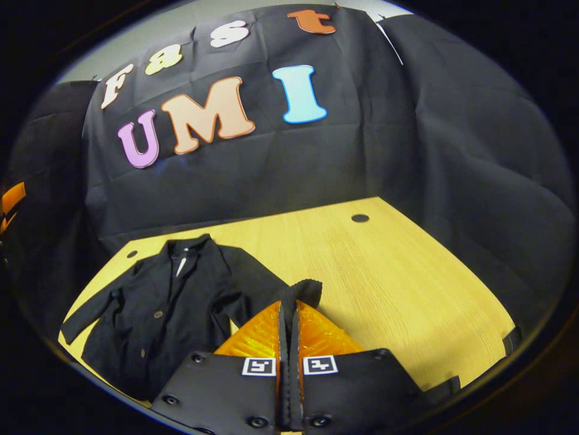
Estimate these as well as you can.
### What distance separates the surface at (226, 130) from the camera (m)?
0.689

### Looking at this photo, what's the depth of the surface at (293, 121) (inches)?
26.2

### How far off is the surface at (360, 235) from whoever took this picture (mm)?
483

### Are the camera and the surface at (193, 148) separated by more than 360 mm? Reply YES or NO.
YES

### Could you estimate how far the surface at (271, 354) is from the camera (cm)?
7.3

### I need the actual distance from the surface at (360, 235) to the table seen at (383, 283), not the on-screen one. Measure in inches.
7.7

